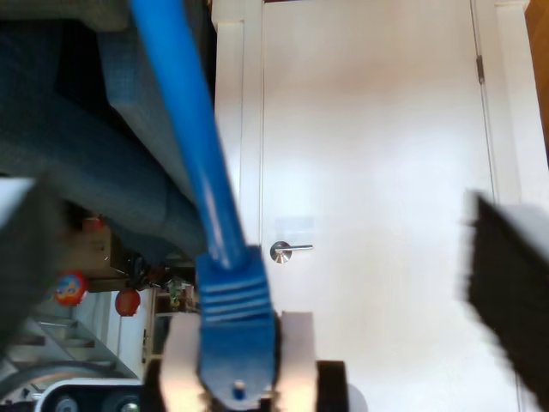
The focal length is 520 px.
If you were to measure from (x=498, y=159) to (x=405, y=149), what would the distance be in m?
0.27

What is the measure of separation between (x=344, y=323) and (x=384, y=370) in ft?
0.55

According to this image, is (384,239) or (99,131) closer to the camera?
(99,131)

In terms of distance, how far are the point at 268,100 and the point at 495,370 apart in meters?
1.08

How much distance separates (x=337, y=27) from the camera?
1.84m

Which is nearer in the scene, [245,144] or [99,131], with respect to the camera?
[99,131]

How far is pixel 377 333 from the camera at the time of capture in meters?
1.49

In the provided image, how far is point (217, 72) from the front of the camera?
188.7 centimetres

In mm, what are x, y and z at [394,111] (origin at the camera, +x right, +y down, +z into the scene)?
(364, -298, 1679)

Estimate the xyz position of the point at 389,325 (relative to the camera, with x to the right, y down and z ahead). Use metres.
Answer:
(0.308, 0.346, 1.492)

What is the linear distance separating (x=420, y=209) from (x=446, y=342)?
386 mm

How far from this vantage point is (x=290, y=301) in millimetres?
1584

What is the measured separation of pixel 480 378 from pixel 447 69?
3.077 feet

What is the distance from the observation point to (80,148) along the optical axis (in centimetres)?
106.8

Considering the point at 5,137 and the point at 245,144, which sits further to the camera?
the point at 245,144

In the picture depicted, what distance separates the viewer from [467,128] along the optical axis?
160.5 centimetres

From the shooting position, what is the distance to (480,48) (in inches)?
66.12

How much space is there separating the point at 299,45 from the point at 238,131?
0.38 m

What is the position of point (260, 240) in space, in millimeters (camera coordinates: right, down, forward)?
(-64, 116, 1647)

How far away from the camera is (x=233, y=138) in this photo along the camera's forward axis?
1.78 metres

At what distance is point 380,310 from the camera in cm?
151.1
